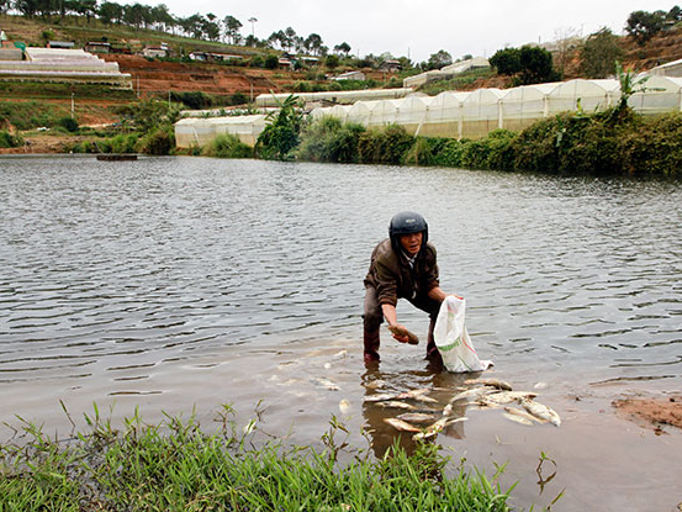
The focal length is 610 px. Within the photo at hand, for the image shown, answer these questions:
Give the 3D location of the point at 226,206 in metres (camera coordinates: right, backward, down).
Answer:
(-3.89, -20.49, -1.67)

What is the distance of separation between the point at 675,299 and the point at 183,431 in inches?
281

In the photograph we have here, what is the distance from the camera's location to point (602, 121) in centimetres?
2921

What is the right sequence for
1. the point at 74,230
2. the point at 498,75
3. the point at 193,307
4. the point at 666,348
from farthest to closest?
1. the point at 498,75
2. the point at 74,230
3. the point at 193,307
4. the point at 666,348

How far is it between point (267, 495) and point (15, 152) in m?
76.9

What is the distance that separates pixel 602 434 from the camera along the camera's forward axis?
441 cm

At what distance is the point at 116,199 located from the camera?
2261cm

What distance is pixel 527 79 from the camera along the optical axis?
63003 millimetres

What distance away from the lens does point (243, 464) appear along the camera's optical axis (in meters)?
3.80

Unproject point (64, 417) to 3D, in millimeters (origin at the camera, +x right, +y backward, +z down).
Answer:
(-2236, -4873, 1307)

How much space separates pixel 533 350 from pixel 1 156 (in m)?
68.8

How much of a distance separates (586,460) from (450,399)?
1375 mm

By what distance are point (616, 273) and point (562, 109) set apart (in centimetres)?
2428

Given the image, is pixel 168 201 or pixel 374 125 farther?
pixel 374 125

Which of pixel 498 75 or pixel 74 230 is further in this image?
pixel 498 75

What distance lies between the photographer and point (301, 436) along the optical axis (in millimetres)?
4505

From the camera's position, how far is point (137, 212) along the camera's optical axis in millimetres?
18804

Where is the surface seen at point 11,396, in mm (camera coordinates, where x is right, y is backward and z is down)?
(-2937, -5366, 1254)

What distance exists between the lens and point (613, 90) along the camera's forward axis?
1184 inches

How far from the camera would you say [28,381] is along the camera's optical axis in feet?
18.9

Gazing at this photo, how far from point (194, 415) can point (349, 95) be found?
7561 cm

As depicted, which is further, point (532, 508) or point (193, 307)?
point (193, 307)

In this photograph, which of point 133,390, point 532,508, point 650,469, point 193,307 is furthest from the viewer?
point 193,307
